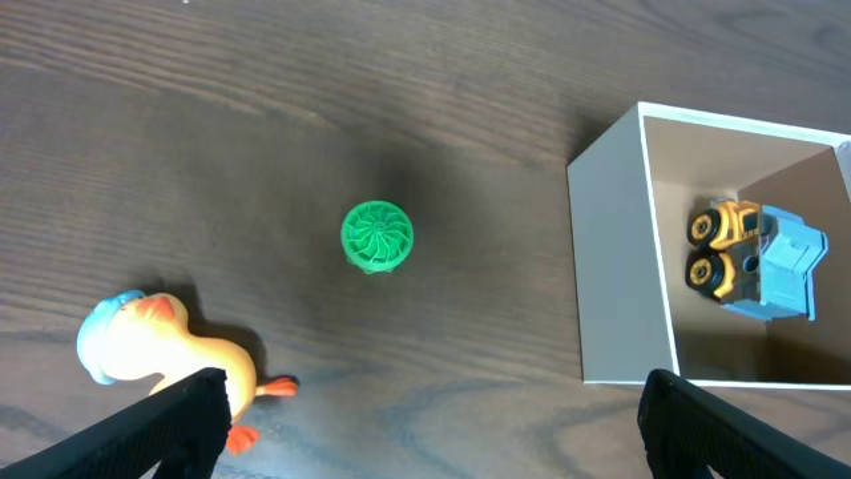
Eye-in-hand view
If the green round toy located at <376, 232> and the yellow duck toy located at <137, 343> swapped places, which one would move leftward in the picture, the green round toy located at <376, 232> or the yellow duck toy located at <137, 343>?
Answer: the green round toy
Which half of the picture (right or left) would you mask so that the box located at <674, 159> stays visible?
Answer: left
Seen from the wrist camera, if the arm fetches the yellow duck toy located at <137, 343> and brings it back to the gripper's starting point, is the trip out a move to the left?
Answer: yes
